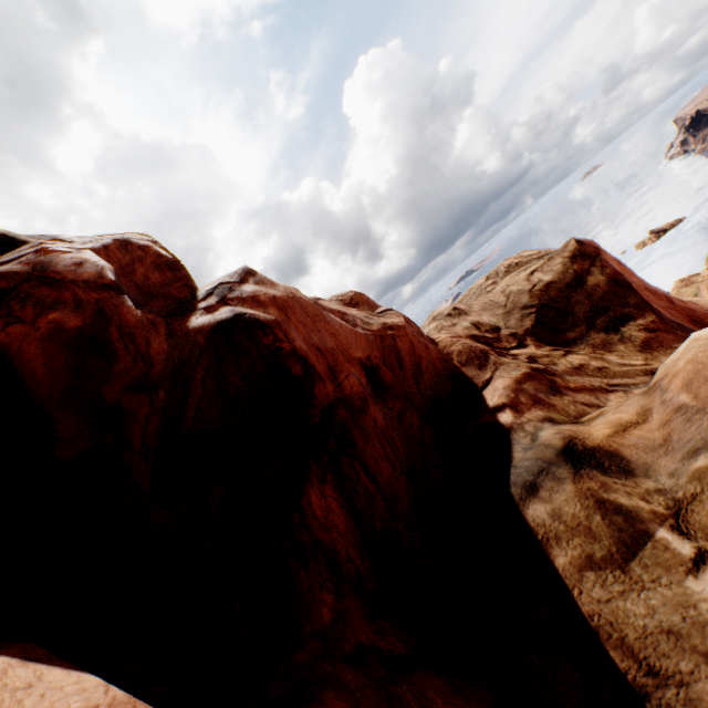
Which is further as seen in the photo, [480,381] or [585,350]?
[585,350]

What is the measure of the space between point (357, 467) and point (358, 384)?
2.00 metres

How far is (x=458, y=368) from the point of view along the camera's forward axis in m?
9.99

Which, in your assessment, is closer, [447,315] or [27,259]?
[27,259]

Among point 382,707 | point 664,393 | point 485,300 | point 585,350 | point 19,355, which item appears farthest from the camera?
point 485,300

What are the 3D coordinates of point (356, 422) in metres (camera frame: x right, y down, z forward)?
(0.05, 1.24, 6.44)

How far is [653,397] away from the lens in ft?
19.3

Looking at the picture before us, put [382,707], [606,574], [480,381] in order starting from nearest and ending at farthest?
[382,707] → [606,574] → [480,381]

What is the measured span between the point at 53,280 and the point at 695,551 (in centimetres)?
847

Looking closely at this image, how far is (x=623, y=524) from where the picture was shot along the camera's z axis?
176 inches

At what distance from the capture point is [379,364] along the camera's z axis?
8.47 metres

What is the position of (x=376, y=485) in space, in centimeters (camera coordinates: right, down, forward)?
(37, 215, 581)

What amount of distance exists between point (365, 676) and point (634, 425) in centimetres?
538

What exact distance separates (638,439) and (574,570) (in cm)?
233

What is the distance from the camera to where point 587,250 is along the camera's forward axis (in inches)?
485

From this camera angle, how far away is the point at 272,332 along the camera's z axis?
593 cm

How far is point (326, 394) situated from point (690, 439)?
208 inches

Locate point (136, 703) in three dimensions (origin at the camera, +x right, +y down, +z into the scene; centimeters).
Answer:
(-109, 176, 178)

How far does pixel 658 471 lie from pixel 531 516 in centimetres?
181

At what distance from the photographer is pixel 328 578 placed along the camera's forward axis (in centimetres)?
417

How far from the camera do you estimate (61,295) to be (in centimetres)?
454

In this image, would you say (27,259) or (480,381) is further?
(480,381)

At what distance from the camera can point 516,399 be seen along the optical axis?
25.8ft
